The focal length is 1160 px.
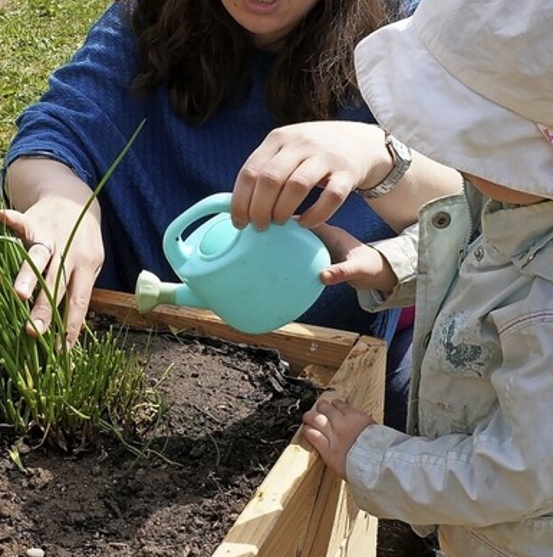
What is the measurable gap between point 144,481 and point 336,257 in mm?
414

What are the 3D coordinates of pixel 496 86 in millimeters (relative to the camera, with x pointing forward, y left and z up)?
(1216, -232, 202)

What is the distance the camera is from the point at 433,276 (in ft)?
4.99

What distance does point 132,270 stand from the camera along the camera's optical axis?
2.24 meters

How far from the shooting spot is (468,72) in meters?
1.23

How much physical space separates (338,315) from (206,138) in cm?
41

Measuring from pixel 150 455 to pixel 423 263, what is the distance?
0.45 m

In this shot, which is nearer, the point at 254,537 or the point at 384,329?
the point at 254,537

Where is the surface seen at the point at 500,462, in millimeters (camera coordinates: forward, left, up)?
(1306, -249, -205)

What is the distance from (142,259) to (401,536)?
0.83 metres

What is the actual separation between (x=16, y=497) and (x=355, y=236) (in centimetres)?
83

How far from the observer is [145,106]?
218cm

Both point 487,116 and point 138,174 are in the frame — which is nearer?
point 487,116

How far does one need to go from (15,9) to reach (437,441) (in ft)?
17.3

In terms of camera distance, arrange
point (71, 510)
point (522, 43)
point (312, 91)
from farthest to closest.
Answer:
point (312, 91) → point (71, 510) → point (522, 43)

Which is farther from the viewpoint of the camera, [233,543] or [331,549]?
[331,549]

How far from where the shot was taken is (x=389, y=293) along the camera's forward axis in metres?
1.69

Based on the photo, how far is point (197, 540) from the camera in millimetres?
1432

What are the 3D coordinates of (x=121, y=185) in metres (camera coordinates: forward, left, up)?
(2.17, 0.29, 0.17)

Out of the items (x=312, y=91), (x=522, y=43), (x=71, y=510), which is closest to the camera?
(x=522, y=43)

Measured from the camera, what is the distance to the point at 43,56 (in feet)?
17.2

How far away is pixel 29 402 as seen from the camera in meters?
1.57

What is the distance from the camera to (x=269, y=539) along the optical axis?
134cm
